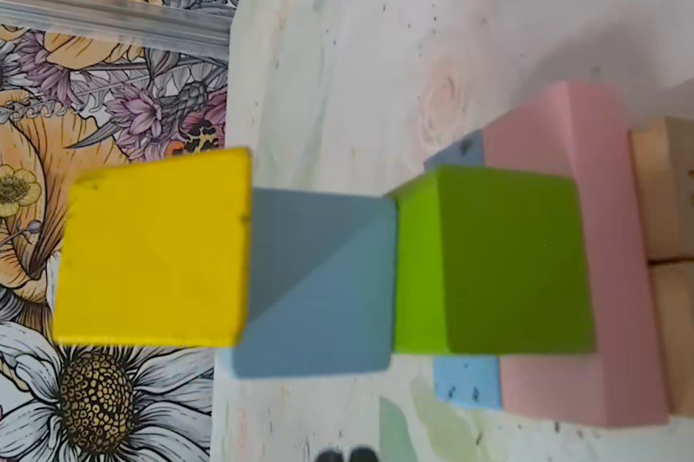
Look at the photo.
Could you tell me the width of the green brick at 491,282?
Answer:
33 mm
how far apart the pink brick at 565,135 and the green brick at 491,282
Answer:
34 mm
